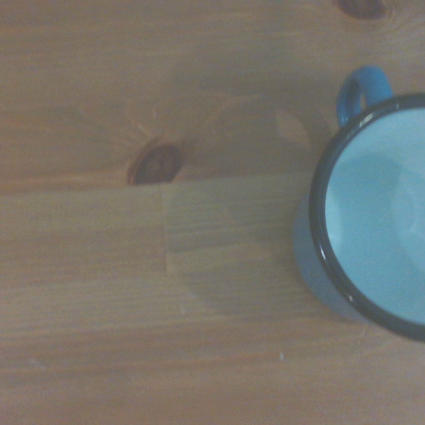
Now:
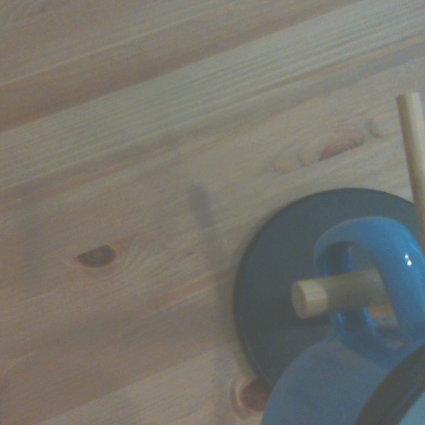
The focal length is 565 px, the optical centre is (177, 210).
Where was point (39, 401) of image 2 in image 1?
[255, 149]
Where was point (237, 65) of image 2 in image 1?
out of view
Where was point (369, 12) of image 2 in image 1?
out of view
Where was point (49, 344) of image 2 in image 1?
[280, 91]
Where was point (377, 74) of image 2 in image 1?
out of view
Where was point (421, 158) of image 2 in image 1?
out of view
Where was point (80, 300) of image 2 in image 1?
[330, 51]
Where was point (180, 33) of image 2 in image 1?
out of view
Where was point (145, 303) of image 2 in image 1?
[407, 77]
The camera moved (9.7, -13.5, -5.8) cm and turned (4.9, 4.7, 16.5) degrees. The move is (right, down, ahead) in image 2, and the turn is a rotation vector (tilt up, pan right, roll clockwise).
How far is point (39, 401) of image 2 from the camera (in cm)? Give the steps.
Match in image 1: (255, 149)
Lens distortion: small
With the camera's turn undone = (255, 149) rotated by (-4.9, -4.7, -16.5) degrees = (195, 184)
Disparity in y = 184 - 401 = -217 px
Pixels from centre = 184 - 210 = -26 px
Depth = (focal length * move down - pixels from centre * move ahead) / disparity = (565 * (-13.5) - (-26) * (-5.8)) / (-217) = (-7627.5 - 150.8) / (-217) = -7778.3 / (-217) = 35.8 cm
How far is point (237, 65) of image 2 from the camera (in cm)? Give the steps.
Match in image 1: out of view, so can't triangulate
Depth ≈ 41.6 cm
